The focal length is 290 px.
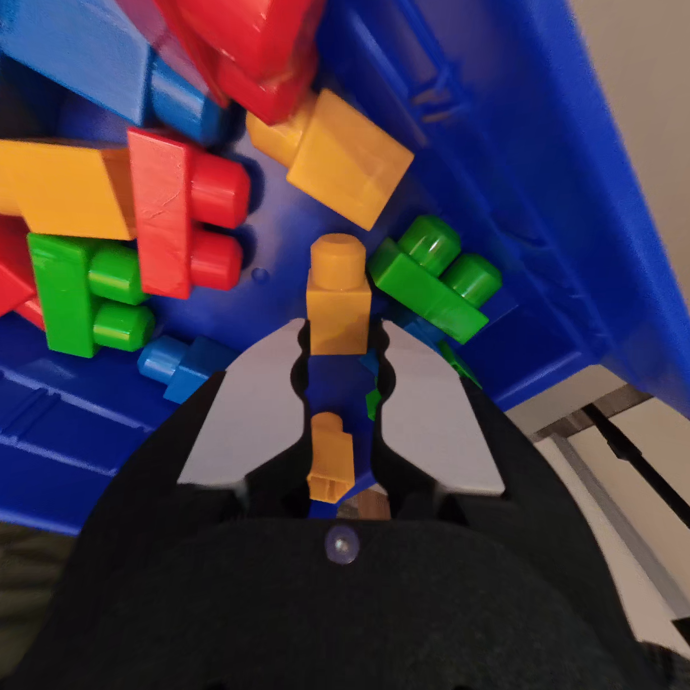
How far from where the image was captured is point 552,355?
15.4 cm

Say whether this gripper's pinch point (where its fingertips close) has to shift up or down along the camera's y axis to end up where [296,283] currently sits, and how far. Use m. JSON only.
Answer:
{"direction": "up", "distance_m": 0.026}

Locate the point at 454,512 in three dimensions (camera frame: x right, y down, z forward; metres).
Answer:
(0.023, 0.036, 0.061)

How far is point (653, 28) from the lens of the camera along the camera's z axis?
113 millimetres

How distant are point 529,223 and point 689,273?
178mm

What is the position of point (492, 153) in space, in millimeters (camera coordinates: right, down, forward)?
(38, -49, 74)

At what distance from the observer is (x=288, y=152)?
108 millimetres

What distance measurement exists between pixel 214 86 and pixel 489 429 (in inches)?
4.80

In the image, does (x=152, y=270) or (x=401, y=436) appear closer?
(x=401, y=436)

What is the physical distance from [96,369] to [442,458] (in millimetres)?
186

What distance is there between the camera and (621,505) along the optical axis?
49.73 inches

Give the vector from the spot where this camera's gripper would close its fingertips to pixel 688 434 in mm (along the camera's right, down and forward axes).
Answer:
(1461, 390, 1088)

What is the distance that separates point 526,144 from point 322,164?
0.227 feet

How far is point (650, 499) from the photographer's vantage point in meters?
1.200

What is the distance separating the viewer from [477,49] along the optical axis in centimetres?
5.2

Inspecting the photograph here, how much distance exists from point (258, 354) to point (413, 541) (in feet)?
0.239

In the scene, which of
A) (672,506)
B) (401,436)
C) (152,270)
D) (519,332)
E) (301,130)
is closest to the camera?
(401,436)

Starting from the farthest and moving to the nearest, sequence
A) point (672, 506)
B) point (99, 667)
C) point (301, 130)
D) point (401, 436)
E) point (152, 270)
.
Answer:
point (672, 506) > point (152, 270) > point (301, 130) > point (401, 436) > point (99, 667)

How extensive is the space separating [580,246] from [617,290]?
0.016 m

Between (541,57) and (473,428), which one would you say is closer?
(541,57)

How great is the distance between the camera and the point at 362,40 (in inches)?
3.03

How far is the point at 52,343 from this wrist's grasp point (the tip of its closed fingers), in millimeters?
147

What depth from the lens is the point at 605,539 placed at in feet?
4.037

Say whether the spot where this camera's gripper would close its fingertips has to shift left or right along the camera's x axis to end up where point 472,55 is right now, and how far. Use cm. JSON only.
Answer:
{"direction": "right", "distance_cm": 2.5}

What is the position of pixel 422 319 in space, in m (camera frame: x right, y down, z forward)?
(0.041, -0.014, 0.153)

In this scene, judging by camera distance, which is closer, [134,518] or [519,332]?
[134,518]

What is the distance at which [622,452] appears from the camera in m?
0.585
